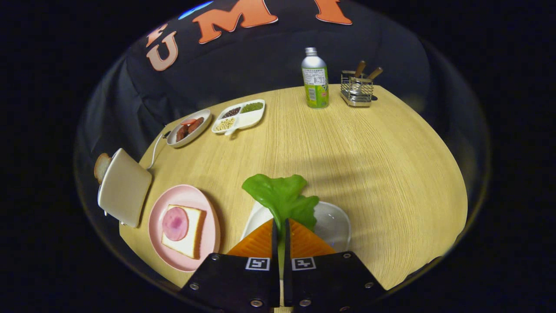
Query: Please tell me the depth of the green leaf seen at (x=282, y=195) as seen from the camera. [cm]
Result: Looks like 17.0 cm.
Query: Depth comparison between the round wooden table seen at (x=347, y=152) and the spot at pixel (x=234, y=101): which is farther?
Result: Farther: the spot at pixel (x=234, y=101)
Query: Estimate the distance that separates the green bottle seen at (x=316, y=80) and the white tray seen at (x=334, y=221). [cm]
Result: Around 33.1 cm.
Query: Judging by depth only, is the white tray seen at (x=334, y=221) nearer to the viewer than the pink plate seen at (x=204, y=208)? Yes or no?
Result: Yes
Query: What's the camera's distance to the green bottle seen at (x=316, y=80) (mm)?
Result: Close to 278 mm.
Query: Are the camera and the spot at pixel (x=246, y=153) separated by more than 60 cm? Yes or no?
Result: No
